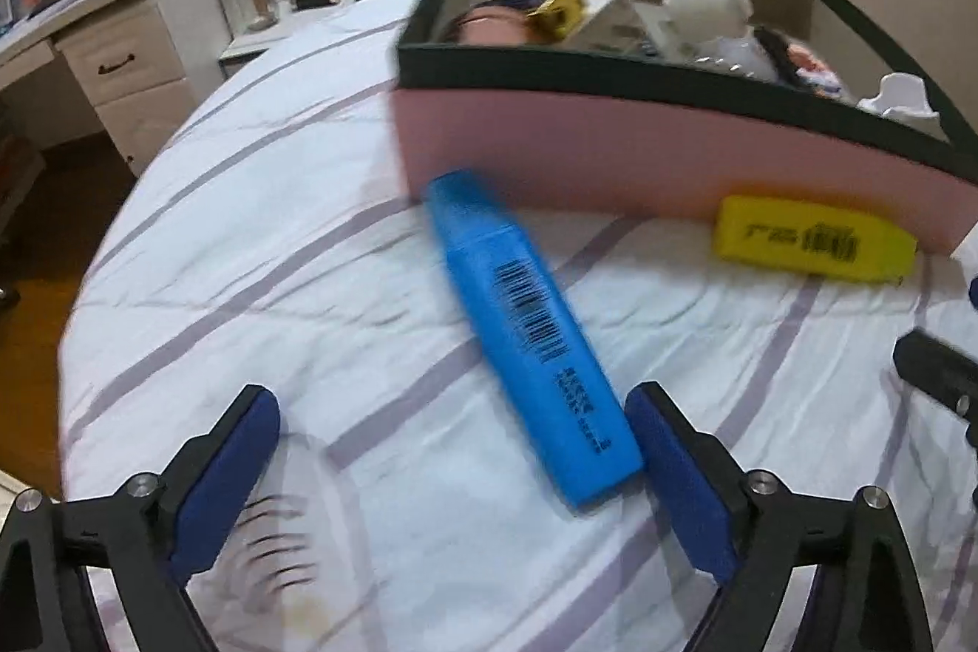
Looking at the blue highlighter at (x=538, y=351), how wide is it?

around 2.4 cm

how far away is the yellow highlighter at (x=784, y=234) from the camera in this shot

around 12.3 cm

